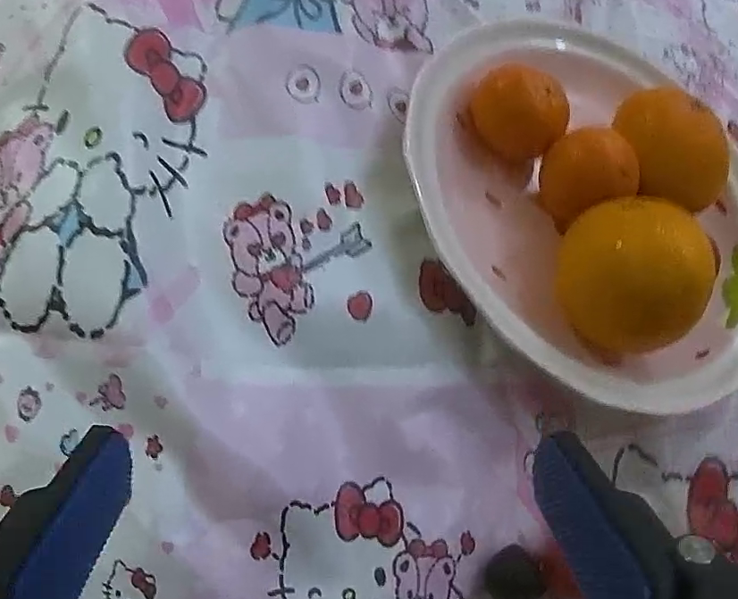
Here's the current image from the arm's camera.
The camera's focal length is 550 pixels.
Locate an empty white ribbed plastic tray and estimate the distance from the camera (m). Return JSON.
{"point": null, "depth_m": null}
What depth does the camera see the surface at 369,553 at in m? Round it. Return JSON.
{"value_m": 0.16}
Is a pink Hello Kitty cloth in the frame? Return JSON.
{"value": true}
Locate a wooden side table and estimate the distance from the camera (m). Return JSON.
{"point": null, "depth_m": null}
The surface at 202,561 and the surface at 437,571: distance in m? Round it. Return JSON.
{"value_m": 0.08}
